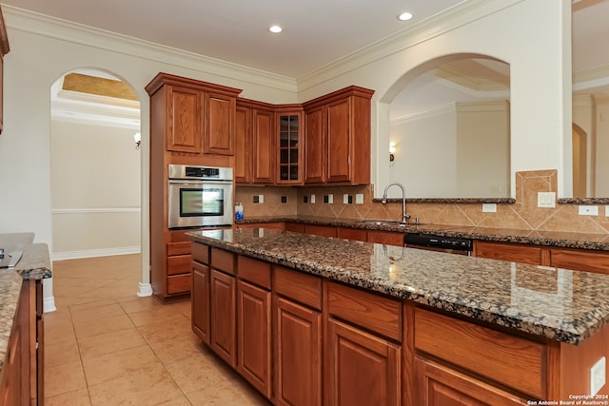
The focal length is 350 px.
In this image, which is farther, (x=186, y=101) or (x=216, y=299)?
(x=186, y=101)

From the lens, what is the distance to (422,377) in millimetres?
1063

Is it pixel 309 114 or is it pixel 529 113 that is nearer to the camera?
pixel 529 113

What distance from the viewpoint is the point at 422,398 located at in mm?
1063

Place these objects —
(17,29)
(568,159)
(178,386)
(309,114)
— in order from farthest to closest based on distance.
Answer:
(309,114) → (17,29) → (568,159) → (178,386)

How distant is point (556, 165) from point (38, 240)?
15.3ft

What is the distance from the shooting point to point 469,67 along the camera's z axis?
4727mm

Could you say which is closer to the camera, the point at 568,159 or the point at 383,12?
the point at 568,159

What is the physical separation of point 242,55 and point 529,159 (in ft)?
11.2

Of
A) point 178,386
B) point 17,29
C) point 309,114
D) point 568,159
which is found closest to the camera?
point 178,386

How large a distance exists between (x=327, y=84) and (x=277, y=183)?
1.53 m

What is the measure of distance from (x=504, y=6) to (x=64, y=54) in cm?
424

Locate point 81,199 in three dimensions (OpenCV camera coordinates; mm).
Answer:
(-4112, -70, 6480)

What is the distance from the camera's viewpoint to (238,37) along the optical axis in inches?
155

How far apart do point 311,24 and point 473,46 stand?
5.21ft

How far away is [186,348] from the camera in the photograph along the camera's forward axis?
8.65ft

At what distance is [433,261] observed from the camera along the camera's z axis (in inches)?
55.9

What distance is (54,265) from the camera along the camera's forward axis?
18.7ft

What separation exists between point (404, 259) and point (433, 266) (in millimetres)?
180

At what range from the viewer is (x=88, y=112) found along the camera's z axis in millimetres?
6281

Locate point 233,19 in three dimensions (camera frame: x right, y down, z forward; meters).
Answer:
(-0.71, -1.85, 3.54)

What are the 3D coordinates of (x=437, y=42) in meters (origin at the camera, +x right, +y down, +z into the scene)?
(1.33, -1.61, 3.51)

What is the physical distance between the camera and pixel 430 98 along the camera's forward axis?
5941 millimetres
